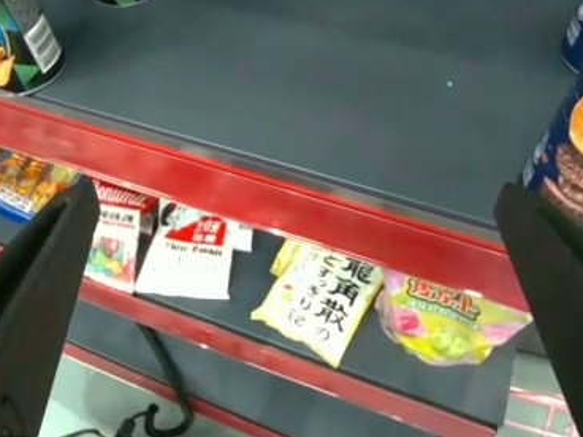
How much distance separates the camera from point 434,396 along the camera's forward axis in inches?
26.25

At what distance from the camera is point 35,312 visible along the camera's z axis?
0.288 ft

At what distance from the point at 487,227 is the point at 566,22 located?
0.657 feet

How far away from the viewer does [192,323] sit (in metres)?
0.737

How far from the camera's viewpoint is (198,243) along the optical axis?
74.8 cm

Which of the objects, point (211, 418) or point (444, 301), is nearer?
point (444, 301)

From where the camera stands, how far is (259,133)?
0.354 m

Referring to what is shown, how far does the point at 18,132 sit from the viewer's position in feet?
1.277

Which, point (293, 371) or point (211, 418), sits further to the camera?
point (211, 418)

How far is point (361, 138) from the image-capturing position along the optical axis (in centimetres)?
34.8

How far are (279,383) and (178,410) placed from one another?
0.824 feet

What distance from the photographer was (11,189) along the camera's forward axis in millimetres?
817

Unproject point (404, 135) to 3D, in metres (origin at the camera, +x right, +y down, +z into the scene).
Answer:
(0.072, -0.054, 0.349)

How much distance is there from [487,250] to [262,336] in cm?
45.4

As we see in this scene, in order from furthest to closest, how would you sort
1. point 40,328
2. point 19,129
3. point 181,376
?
point 181,376, point 19,129, point 40,328

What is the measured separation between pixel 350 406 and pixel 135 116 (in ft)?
2.738

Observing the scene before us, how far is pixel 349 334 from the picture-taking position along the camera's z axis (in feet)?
2.287

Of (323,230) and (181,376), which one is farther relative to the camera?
(181,376)

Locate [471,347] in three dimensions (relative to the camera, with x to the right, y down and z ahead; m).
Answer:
(0.206, 0.150, 0.633)

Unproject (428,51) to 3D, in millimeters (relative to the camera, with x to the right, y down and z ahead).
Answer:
(98, -122, 394)

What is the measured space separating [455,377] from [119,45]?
1.794ft

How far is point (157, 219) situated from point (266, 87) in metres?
0.454

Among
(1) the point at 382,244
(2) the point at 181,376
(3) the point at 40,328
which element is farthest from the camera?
(2) the point at 181,376
